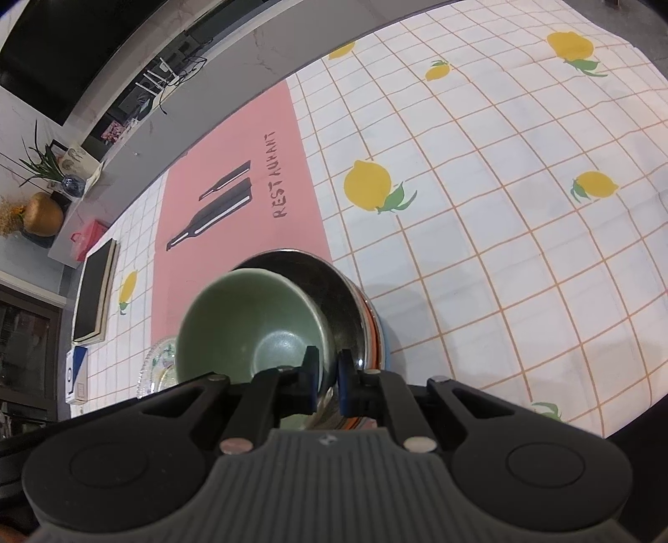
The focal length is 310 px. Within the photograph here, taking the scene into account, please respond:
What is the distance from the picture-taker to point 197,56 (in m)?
1.062

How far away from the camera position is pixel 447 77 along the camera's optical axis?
0.915ft

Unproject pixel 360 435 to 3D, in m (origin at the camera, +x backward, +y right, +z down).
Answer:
(-0.058, 0.006, 0.032)

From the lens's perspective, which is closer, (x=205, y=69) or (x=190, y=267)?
(x=190, y=267)

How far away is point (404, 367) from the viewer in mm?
212

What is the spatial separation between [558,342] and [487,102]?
0.770 ft

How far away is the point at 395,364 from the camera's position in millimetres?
216

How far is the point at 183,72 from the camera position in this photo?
3.687 feet

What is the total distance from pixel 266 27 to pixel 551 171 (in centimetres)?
129.8

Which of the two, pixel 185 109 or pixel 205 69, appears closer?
pixel 205 69

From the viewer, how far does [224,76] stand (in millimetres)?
1101

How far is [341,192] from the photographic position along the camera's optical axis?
11.47 inches

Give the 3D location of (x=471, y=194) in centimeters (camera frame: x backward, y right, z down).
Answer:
(-22.8, 11.5, -7.0)

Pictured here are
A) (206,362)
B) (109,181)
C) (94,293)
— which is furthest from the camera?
(109,181)

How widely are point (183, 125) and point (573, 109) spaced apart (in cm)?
152.7

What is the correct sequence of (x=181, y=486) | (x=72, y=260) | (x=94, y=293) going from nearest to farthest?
(x=181, y=486)
(x=94, y=293)
(x=72, y=260)

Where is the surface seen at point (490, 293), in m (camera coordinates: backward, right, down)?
(-0.199, 0.113, 0.009)

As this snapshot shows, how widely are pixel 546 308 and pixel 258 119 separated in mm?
436

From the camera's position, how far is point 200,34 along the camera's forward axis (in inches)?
41.66

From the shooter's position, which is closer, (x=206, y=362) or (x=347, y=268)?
(x=206, y=362)

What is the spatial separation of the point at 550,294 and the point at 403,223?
130 millimetres

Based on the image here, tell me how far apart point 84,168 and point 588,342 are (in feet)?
7.141

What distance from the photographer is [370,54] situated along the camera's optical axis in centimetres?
35.3
